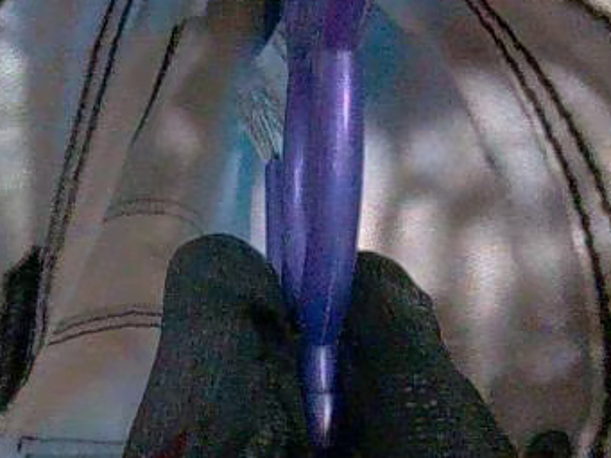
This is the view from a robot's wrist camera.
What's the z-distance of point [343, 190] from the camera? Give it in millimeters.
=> About 75 mm.
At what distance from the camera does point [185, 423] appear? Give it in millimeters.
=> Close to 61 mm.
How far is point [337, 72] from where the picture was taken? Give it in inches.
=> Looks like 2.8 in.
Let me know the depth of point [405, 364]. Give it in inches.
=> Around 2.8 in.
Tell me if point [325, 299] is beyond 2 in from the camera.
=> Yes
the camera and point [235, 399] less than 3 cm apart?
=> No
